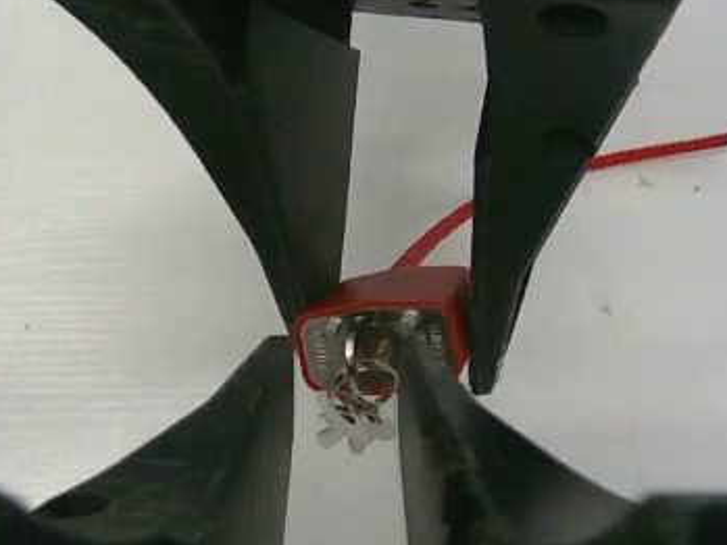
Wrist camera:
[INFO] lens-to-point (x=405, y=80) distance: 332 mm
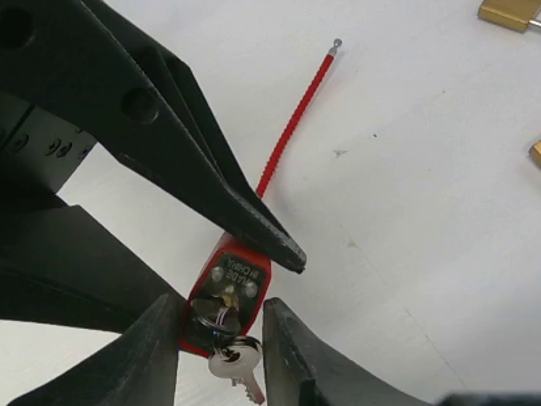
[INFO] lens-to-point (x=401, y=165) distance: 311 mm
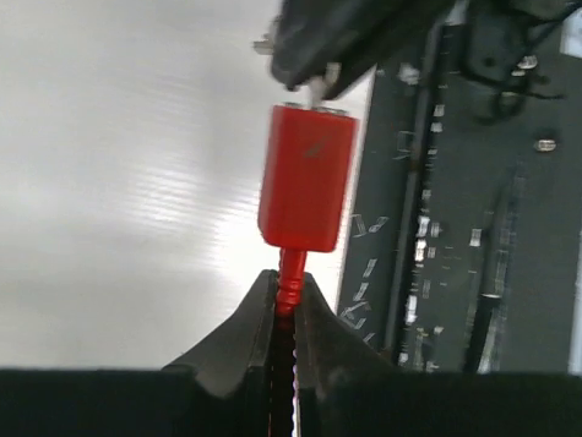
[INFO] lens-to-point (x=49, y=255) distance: 219 mm
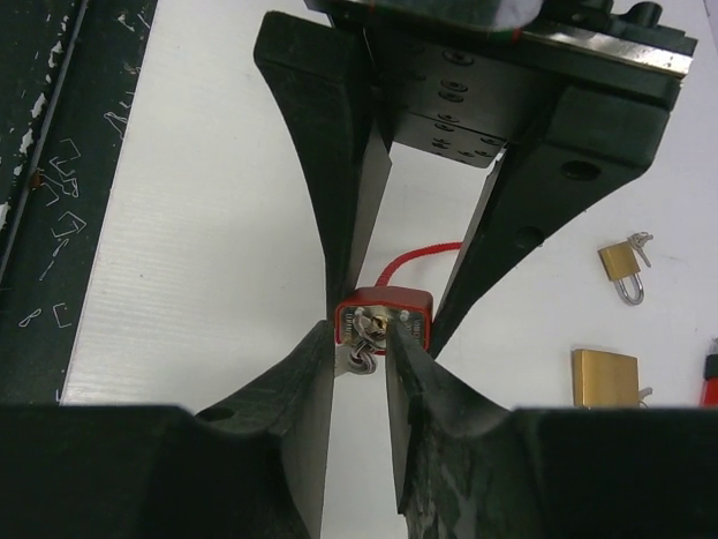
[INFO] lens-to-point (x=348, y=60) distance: 91 mm
